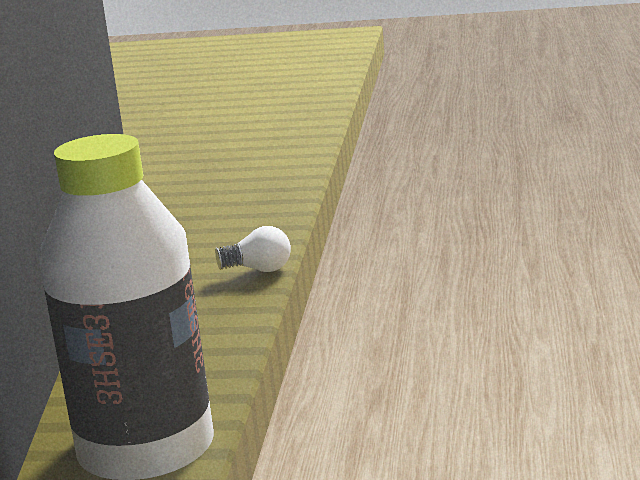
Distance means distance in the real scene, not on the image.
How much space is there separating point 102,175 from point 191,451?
0.11m

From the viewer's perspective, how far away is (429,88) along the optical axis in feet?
12.60

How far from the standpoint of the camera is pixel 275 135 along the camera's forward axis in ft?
2.79

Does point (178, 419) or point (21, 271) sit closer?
point (178, 419)

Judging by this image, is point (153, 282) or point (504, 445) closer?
point (153, 282)

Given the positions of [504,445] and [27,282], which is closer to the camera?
[27,282]

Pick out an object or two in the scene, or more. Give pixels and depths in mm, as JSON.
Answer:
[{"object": "bulb", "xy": [257, 251], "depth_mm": 615}]

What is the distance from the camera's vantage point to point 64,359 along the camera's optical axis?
448 mm

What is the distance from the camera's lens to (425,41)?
4.44 meters

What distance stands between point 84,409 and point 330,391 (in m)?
1.66

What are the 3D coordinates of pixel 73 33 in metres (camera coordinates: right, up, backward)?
(-0.129, 0.108, -0.637)

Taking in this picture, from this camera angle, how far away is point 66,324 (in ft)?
1.44

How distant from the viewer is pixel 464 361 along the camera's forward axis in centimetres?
215.0

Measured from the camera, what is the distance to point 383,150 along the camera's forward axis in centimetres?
329.9

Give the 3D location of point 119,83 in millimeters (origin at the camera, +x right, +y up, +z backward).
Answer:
(-169, 132, -1030)

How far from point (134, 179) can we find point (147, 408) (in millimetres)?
84

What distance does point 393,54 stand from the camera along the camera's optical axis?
429.7cm

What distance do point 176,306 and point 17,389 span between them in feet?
0.26
